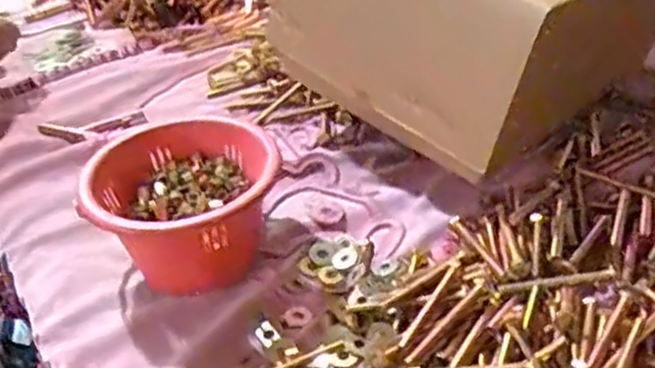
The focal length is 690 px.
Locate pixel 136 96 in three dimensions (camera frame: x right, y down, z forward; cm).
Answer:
(-25.3, -11.5, 91.6)

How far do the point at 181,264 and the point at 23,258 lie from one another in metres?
0.192

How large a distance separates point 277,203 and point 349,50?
21.6cm

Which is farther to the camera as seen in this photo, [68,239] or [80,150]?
[80,150]

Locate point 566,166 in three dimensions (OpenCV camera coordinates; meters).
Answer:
(0.253, -0.019, 0.732)

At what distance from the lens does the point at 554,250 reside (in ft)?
2.020

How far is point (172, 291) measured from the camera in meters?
0.643

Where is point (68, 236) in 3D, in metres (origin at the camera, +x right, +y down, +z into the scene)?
(-0.266, 0.053, 0.711)

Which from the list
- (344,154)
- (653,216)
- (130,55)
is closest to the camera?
(653,216)

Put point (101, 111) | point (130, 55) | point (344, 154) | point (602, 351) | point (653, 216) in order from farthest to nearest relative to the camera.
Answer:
point (130, 55), point (101, 111), point (344, 154), point (653, 216), point (602, 351)

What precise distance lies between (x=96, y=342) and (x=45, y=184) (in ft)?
0.785

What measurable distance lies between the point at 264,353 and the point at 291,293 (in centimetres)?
6.2

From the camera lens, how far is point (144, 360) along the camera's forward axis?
23.01 inches

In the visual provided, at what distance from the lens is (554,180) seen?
2.342ft

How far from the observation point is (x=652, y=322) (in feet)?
1.809

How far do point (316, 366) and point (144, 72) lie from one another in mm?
553

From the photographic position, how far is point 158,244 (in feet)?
1.996

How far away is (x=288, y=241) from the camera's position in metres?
0.680

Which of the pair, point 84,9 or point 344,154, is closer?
point 344,154

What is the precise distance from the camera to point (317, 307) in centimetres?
61.6

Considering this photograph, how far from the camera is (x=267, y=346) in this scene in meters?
0.597

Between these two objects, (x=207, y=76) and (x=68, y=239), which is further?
(x=207, y=76)

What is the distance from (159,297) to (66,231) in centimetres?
14.9
